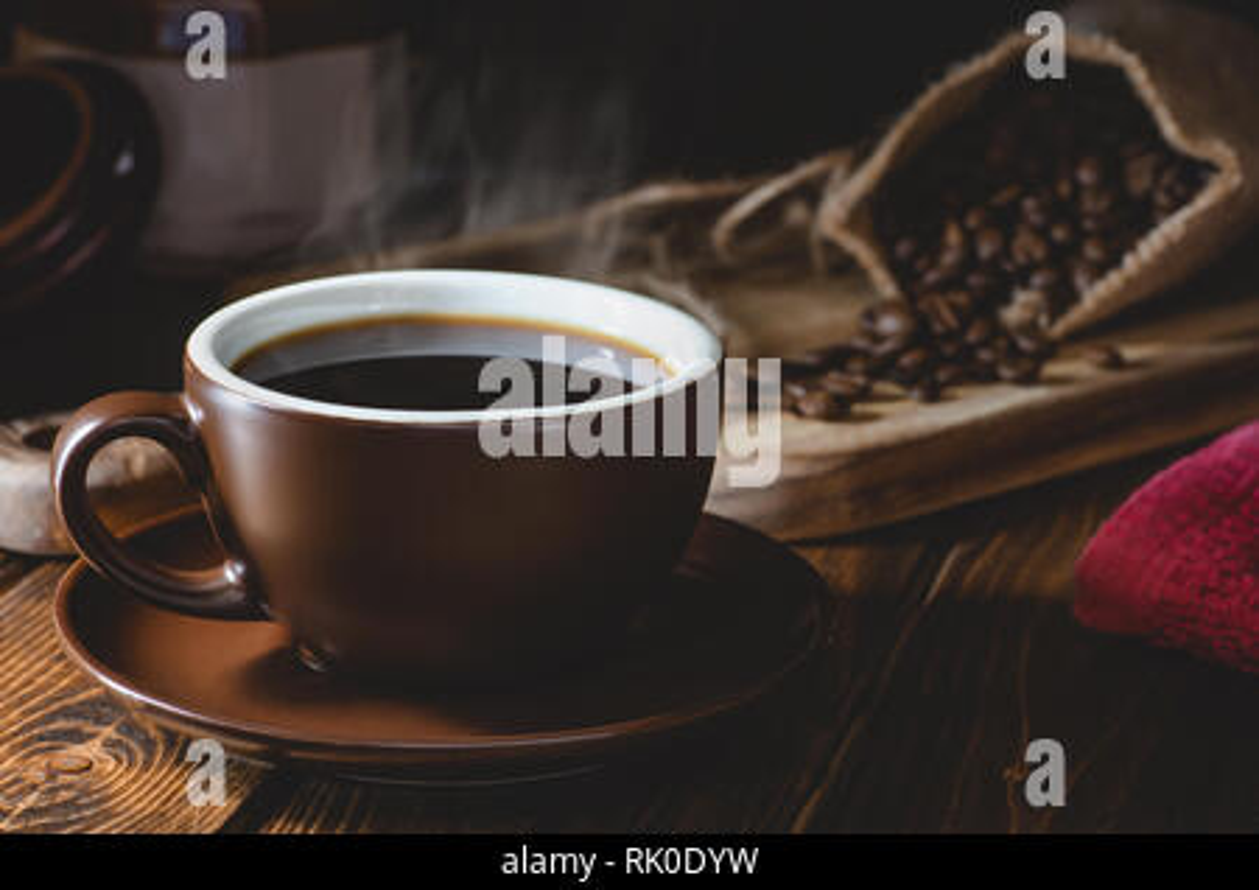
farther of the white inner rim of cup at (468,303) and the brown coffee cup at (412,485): The white inner rim of cup
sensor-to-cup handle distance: 468 millimeters
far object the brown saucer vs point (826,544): Point (826,544)
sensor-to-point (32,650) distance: 511 millimeters
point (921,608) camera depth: 539 millimeters
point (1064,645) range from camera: 520 millimeters
